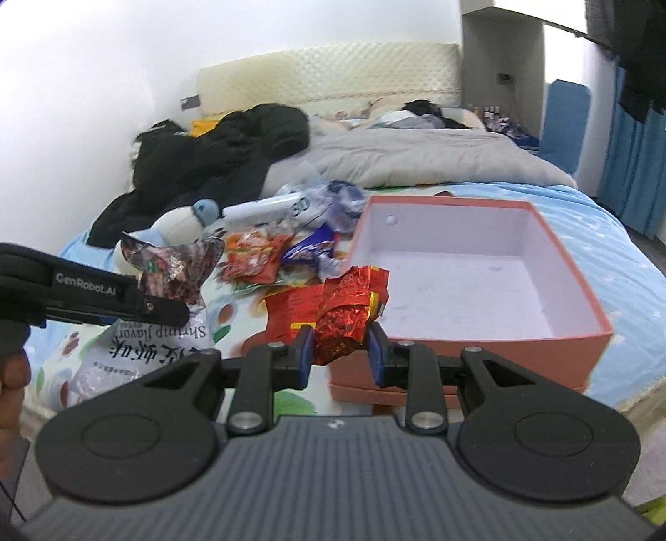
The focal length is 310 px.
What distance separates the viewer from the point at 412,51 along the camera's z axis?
1.672 metres

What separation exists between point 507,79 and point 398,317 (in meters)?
2.169

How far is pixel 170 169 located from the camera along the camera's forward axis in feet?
2.534

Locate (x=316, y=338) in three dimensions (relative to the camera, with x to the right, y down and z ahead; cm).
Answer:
(-0.9, 3.6, 13.5)

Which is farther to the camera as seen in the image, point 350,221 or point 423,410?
point 350,221

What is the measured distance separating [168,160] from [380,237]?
644 mm

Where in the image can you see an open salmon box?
(522, 357)

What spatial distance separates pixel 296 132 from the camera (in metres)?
0.872

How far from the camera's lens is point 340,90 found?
1.826m

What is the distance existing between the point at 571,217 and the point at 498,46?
1.741m

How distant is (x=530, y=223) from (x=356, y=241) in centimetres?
33.1

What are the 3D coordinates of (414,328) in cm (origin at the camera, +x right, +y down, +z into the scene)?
(11.1, 10.1, 42.7)

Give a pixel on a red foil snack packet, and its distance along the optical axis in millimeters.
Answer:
(346,307), 141 millimeters

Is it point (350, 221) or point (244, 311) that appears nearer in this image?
point (244, 311)

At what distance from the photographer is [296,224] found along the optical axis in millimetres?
693

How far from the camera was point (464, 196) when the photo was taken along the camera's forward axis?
0.780 m

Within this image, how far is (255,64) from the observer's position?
1.722 m

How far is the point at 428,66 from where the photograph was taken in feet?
5.645

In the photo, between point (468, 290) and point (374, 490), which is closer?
point (374, 490)

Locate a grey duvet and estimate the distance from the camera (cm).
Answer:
(416,158), 87.0 cm
